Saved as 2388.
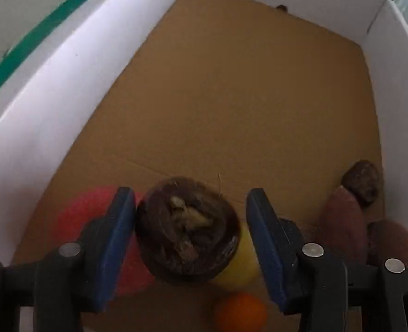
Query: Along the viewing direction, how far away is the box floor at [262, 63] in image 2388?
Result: 29.6 centimetres
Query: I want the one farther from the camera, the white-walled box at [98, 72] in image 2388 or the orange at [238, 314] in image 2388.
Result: the white-walled box
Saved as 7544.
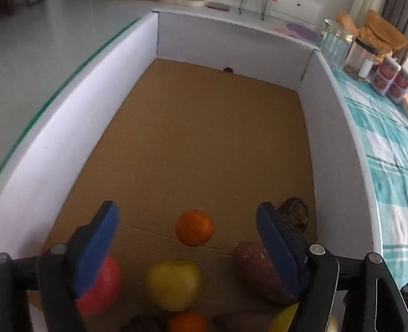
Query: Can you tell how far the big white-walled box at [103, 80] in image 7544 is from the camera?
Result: 21.8 centimetres
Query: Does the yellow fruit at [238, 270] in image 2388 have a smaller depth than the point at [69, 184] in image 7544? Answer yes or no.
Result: yes
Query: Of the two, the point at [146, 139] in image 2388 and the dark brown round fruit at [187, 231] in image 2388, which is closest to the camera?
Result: the dark brown round fruit at [187, 231] in image 2388
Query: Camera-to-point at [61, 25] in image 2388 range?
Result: 14.1 centimetres
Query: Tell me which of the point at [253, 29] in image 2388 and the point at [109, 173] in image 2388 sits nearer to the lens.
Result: the point at [109, 173] in image 2388
